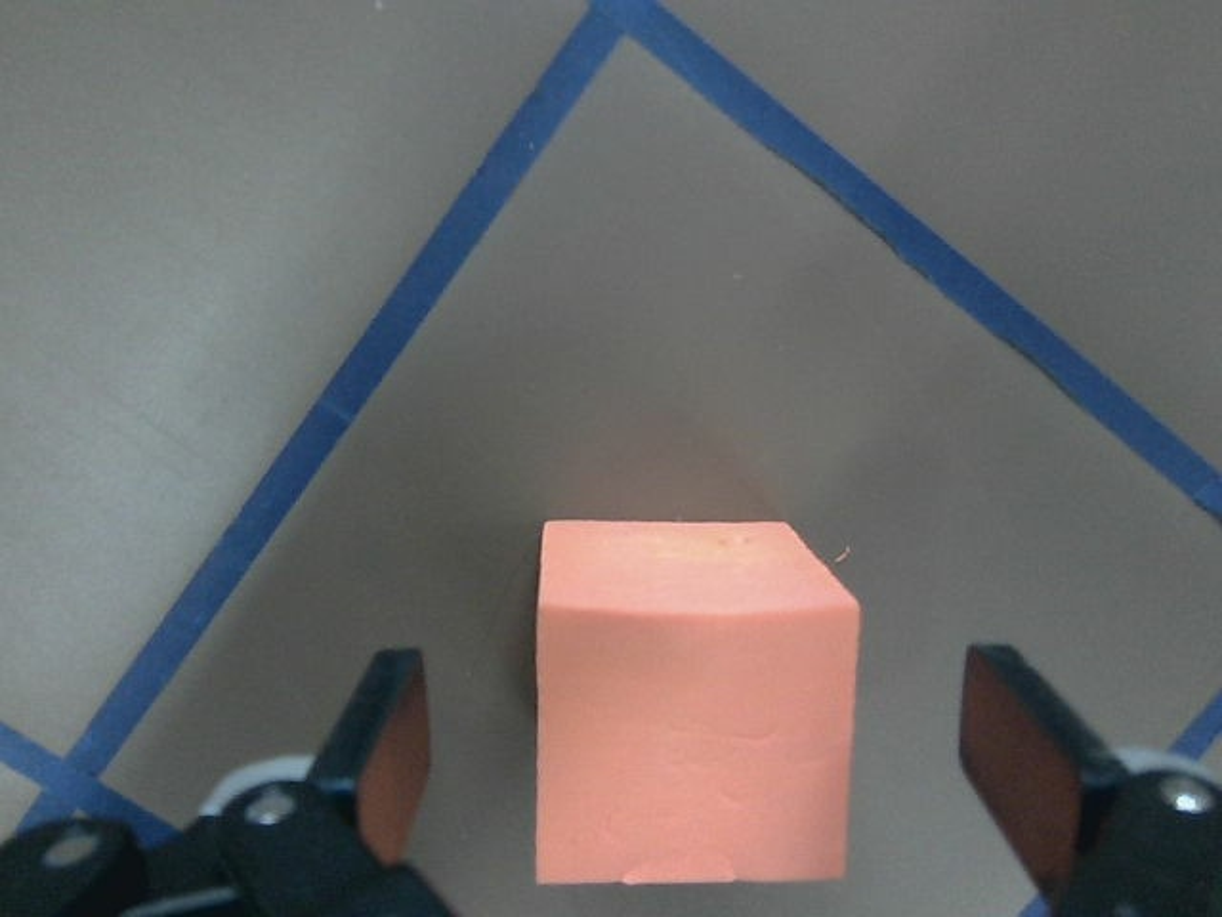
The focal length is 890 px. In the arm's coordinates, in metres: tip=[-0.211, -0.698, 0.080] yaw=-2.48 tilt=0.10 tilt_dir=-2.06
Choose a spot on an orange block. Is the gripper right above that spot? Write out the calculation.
Orange block: pixel (692, 726)
Spot straight below the gripper: (680, 643)
Error right in the image ≈ 0.002 m
Error up in the image ≈ -0.017 m
Image right, in the arm's axes = (cos(yaw), sin(yaw)) = (cos(-2.48), sin(-2.48)) = (-0.789, -0.614)
Image up, in the arm's axes = (-sin(yaw), cos(yaw)) = (0.614, -0.789)
Move = error right × image right + error up × image up = 0.002 × (-0.789, -0.614) + (-0.017) × (0.614, -0.789) = (-0.012, 0.012) m
Target = tip + move = (-0.211, -0.698) + (-0.012, 0.012) = (-0.223, -0.686) m
Length of the move = √((-0.012)² + 0.012²) = 0.017 m
Lined up (within 0.02 m)? 0.017 < 0.02, so yes
